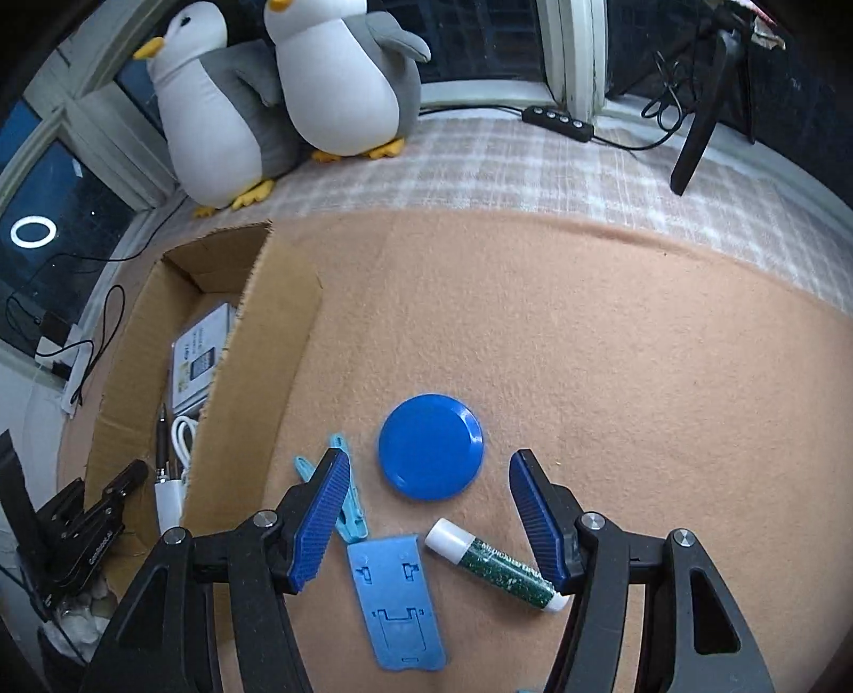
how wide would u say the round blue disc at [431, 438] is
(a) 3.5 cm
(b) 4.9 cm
(b) 4.9 cm
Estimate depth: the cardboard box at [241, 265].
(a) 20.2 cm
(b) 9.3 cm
(a) 20.2 cm
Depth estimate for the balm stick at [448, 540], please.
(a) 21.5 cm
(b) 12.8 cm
(b) 12.8 cm
